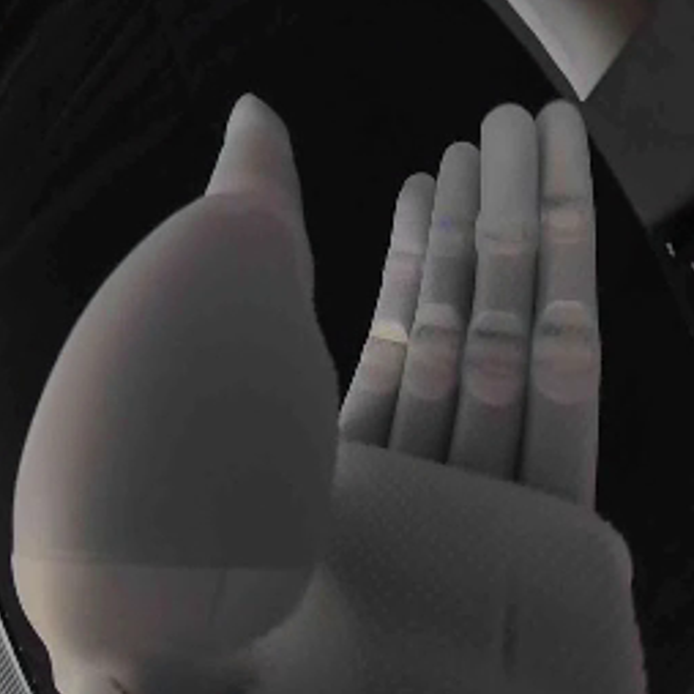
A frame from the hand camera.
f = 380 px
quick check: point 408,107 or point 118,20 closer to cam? point 408,107
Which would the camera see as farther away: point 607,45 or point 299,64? point 299,64
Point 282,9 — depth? about 23.5 inches
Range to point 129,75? about 25.8 inches
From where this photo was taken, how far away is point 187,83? about 24.9 inches
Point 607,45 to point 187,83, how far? about 29.0 inches
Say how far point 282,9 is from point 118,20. about 18.5 inches
